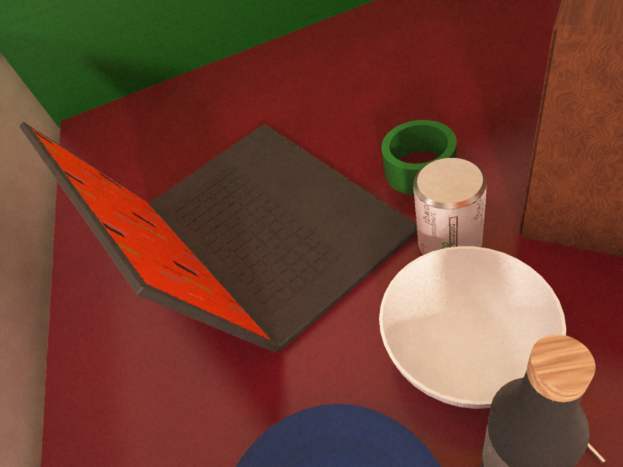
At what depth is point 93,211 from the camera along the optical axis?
1.493ft

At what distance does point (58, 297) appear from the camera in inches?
26.62

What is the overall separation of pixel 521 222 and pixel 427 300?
150mm

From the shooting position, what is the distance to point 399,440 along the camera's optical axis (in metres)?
0.446

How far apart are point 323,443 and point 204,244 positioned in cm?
31.2

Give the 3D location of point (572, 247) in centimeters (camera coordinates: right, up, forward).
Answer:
(29.6, -1.5, 55.1)

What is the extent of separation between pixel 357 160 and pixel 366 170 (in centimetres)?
2.7

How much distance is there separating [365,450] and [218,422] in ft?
0.522

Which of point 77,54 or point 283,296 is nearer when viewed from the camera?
point 283,296

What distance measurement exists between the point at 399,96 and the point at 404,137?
0.473 ft

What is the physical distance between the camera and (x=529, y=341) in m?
0.475

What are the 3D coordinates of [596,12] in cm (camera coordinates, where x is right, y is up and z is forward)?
(22.6, 17.6, 38.6)

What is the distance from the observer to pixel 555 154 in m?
0.466

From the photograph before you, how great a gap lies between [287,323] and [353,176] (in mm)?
250

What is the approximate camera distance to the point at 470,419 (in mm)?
460

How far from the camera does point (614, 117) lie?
16.23 inches

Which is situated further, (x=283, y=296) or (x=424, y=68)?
(x=424, y=68)

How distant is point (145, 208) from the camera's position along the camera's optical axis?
0.675 m

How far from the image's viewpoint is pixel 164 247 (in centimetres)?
54.5

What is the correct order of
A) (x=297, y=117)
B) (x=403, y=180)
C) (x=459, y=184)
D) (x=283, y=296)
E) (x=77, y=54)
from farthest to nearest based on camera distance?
(x=77, y=54) → (x=297, y=117) → (x=403, y=180) → (x=283, y=296) → (x=459, y=184)

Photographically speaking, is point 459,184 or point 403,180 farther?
point 403,180

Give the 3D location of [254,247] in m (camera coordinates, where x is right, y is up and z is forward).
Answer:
(-0.075, -0.018, 0.638)

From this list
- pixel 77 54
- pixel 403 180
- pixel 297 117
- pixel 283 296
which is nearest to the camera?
pixel 283 296
